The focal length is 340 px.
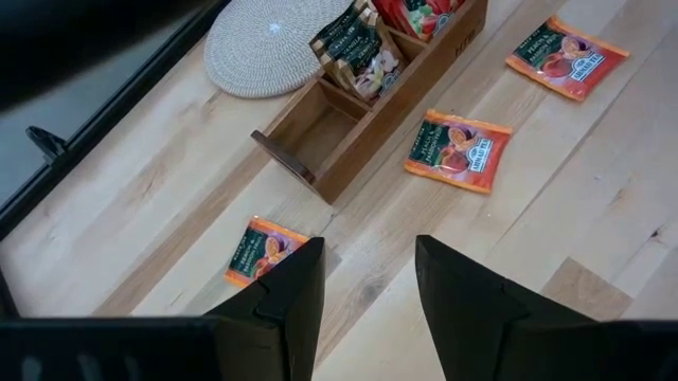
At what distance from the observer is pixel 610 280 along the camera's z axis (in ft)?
0.79

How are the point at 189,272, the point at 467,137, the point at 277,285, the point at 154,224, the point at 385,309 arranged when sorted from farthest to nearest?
the point at 154,224 > the point at 189,272 > the point at 467,137 > the point at 385,309 > the point at 277,285

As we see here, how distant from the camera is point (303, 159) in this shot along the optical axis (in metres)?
0.34

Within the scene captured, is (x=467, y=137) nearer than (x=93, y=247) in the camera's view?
Yes

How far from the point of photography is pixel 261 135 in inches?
11.46

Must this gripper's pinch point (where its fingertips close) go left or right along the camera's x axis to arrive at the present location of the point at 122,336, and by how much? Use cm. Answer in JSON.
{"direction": "left", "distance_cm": 3.2}

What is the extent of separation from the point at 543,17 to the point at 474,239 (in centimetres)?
23.3

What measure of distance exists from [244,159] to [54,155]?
0.25 m

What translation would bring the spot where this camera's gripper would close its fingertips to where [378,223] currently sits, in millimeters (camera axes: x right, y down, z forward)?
(23, 7, 194)

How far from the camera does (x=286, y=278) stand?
75 millimetres

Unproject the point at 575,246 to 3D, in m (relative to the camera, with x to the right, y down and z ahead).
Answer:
(0.176, 0.039, 0.256)

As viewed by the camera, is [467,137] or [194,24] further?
[194,24]

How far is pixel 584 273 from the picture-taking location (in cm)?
24.8

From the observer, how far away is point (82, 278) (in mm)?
372

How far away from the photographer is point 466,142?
0.990 ft

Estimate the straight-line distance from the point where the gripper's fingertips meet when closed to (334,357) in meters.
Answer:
0.20

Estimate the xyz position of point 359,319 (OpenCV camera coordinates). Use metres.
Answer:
(0.015, 0.102, 0.280)

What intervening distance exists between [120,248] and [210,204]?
0.12 metres

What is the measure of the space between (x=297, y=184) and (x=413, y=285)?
146 mm

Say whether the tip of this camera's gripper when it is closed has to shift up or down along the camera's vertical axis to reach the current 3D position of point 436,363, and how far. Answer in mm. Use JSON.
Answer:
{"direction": "down", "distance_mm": 107}

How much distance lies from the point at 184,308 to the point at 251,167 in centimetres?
15.2

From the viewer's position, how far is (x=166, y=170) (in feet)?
1.29

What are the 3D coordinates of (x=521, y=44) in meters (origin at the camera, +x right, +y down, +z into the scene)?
(0.171, -0.141, 0.322)

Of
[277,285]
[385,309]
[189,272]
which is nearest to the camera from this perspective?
[277,285]

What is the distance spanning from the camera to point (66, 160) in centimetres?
42.7

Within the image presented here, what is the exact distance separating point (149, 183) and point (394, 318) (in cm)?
31.0

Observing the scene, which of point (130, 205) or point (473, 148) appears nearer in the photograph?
point (473, 148)
